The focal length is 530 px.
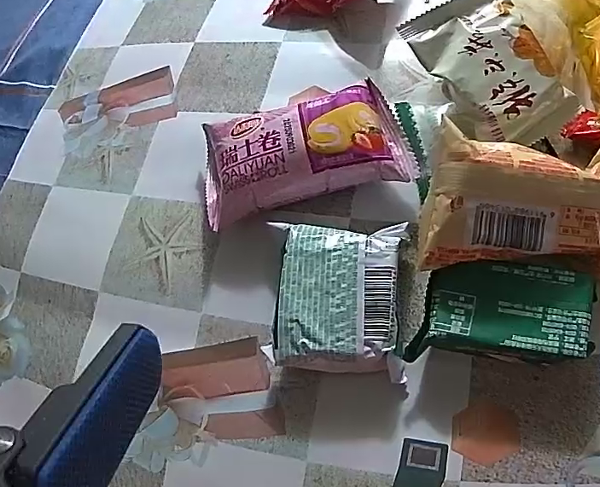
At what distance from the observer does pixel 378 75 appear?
30.4cm

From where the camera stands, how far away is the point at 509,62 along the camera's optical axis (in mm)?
230

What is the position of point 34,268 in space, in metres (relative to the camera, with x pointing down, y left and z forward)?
(0.019, 0.167, 0.300)

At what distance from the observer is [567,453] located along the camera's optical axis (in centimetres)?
19.5

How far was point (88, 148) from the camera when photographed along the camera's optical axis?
33.0 cm

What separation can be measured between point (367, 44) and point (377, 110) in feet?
0.26

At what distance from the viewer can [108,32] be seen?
1.246 ft

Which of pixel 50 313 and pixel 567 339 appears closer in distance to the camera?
pixel 567 339

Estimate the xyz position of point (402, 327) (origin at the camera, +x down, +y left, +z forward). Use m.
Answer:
(0.037, -0.044, 0.225)

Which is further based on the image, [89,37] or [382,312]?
[89,37]

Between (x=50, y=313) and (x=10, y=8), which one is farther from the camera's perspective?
(x=10, y=8)

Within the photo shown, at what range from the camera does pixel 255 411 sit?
9.33 inches

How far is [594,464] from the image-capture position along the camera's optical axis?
0.19m

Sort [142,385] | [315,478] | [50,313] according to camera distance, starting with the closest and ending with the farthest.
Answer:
[142,385] → [315,478] → [50,313]

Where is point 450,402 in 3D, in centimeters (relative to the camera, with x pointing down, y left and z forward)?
(7.2, -6.4, 22.0)

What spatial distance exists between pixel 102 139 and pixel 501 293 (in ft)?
0.87

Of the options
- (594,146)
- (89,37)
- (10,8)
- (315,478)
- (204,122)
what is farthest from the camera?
(10,8)

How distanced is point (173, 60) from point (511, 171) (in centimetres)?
25.1

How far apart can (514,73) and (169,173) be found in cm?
20.2

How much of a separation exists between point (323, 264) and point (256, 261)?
5.1 centimetres

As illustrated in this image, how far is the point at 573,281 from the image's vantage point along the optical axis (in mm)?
204

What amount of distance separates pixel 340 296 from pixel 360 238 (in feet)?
0.09

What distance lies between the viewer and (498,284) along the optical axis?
0.698 feet
